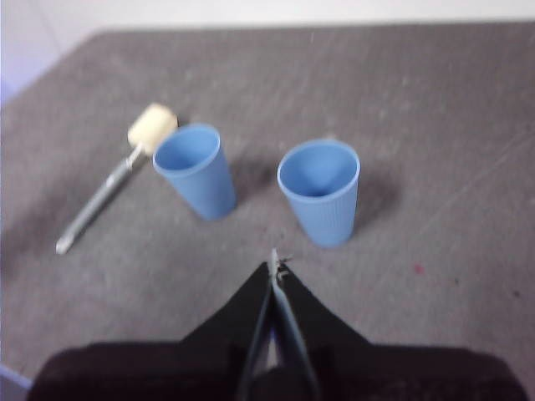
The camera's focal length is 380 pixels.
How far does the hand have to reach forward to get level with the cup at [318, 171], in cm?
29.1 cm
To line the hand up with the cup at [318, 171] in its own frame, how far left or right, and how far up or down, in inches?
Right: 2.0 in, down: 2.1 in
